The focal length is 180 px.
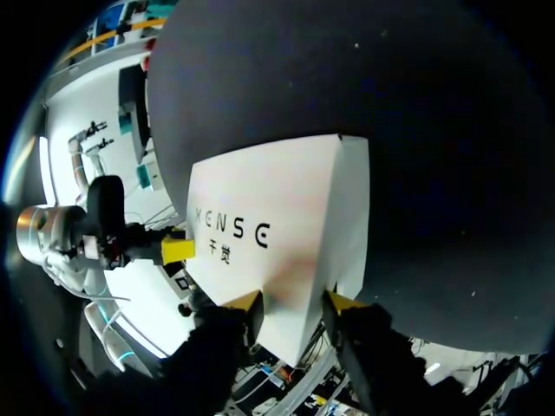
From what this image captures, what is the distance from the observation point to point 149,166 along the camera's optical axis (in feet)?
6.379

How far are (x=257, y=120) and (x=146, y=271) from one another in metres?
3.212

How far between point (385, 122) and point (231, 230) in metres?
0.134

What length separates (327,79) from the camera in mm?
98

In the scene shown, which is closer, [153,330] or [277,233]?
[277,233]

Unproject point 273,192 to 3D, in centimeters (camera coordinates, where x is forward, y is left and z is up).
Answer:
(10.8, 1.0, 1.7)

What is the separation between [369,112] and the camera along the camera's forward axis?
94mm

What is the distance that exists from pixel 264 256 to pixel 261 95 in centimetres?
14.4

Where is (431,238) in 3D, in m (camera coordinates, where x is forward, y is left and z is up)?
(0.102, -0.103, -0.012)

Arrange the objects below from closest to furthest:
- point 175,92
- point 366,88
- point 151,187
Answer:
point 366,88, point 175,92, point 151,187

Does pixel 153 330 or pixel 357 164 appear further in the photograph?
pixel 153 330

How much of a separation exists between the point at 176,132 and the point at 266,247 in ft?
1.227

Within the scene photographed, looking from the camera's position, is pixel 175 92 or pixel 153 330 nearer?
pixel 175 92

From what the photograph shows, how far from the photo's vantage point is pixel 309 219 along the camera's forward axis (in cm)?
9.2

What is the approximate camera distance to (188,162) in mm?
317

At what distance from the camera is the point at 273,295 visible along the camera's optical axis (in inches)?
4.21

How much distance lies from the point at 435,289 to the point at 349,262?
9.1cm

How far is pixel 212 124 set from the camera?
0.685ft

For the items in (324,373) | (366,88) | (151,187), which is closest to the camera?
(366,88)

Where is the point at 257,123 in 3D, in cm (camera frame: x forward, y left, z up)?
(15.9, 3.2, 9.7)

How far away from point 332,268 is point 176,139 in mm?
417

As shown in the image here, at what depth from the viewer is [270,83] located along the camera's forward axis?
0.417 feet

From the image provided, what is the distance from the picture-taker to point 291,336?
9.8 cm
